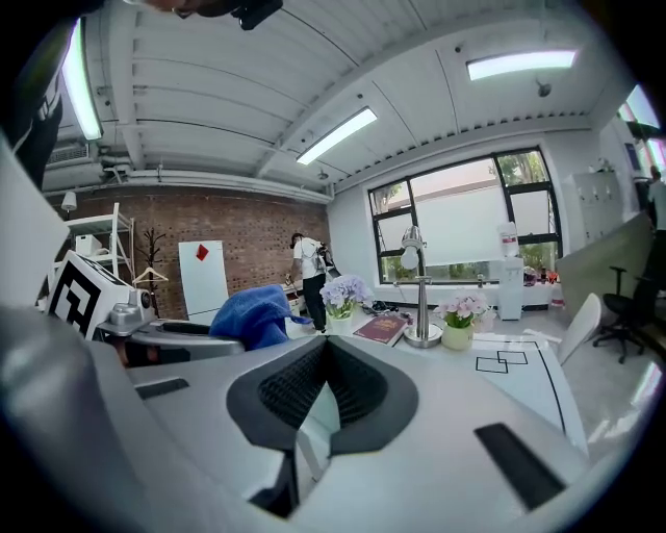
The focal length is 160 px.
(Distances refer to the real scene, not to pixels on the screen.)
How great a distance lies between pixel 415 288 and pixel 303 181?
3.209m

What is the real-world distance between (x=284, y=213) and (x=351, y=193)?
158.6cm

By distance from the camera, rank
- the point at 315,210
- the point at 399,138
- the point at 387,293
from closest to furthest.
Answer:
the point at 399,138, the point at 387,293, the point at 315,210

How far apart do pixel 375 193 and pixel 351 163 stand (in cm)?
89.6

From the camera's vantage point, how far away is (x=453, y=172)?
2172 millimetres

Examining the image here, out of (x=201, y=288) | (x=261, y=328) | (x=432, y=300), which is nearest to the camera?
(x=261, y=328)

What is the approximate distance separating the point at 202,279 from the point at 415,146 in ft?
12.449

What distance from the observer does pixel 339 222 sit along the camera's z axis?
12.326 ft

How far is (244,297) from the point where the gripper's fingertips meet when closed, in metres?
0.087

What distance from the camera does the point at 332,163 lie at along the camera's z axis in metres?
2.738

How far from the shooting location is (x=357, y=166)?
2876mm

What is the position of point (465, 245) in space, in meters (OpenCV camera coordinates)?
(2.293, -0.291, 2.224)

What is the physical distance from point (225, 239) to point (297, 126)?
2.003 metres

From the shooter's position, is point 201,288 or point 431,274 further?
point 431,274

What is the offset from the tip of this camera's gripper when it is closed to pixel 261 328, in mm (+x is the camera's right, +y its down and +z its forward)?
(-54, 5, 18)

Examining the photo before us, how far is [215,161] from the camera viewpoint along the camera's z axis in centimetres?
196.1

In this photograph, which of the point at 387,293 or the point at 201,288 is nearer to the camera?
the point at 201,288

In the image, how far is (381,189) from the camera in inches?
126.95

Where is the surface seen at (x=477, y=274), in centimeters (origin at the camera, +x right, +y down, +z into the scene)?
(246.9, 20.9, 212.1)

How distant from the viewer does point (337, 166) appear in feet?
9.278

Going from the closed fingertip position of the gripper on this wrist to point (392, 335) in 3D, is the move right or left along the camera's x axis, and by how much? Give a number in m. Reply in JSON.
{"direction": "right", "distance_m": 0.230}

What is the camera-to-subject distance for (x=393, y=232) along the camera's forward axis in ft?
10.374

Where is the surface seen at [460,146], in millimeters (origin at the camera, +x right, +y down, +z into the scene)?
(2063, -1865, 1761)

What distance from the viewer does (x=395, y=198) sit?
3026 mm

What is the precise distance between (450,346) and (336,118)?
2455 millimetres

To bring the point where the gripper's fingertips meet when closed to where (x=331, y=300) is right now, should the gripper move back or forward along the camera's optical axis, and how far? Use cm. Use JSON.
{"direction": "forward", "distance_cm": 23.0}

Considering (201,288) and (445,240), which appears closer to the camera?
(201,288)
